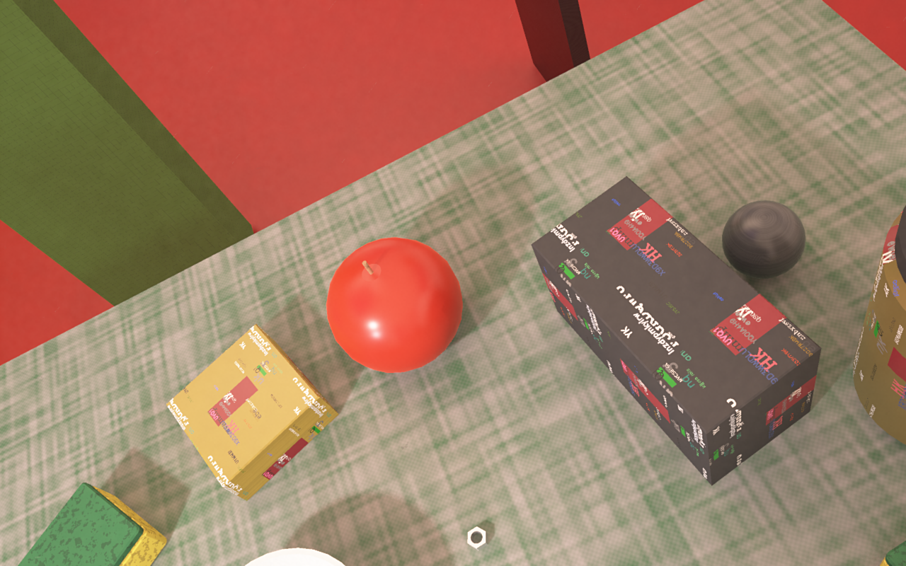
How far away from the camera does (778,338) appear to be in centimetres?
35.0

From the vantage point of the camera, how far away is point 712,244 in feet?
1.54

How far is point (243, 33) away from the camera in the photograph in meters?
2.03

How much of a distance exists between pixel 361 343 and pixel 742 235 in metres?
0.21

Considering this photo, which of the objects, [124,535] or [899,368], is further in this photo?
[124,535]

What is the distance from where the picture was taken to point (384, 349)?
43.7 cm

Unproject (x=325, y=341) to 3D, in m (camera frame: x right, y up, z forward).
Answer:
(-0.083, -0.038, 0.516)

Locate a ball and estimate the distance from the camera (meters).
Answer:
(764, 239), 0.416 meters

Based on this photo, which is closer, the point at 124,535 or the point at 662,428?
the point at 662,428

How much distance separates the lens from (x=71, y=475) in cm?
52.1

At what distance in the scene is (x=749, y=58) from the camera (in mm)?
532

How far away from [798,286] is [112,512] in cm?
40.9

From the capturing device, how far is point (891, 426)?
0.37 metres

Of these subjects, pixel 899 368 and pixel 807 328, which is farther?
pixel 807 328

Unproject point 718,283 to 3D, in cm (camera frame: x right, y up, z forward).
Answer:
(12.4, 0.0, 37.2)

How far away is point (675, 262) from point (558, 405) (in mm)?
110

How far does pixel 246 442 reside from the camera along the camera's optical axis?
1.508 ft

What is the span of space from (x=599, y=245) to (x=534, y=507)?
0.465 feet
